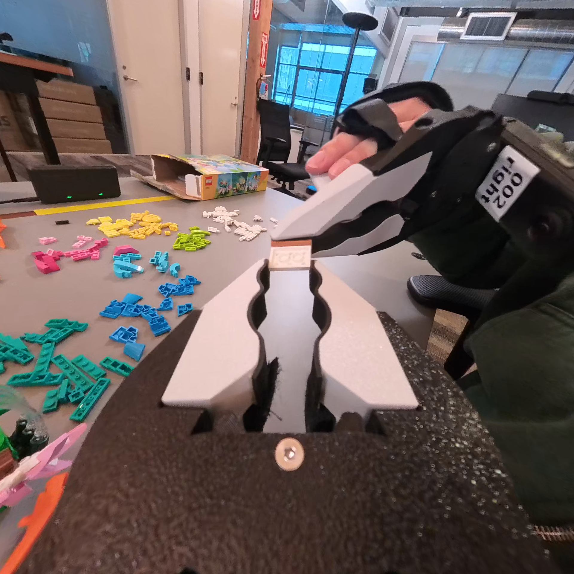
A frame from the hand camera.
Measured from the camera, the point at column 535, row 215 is 6 in away.
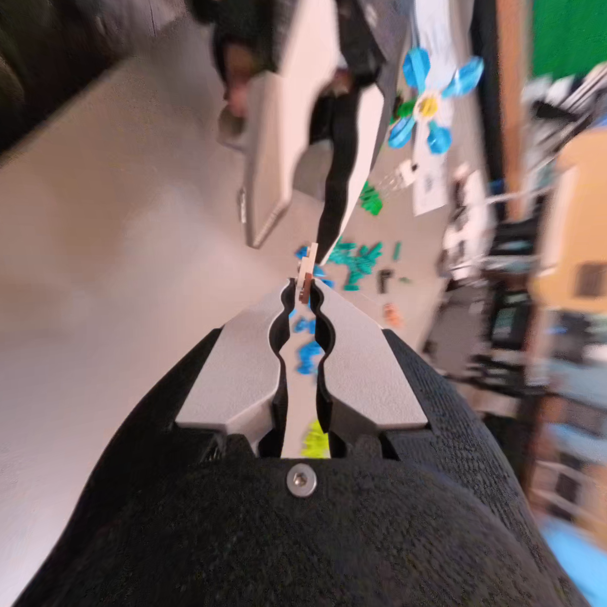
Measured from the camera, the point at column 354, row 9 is 4 in away.
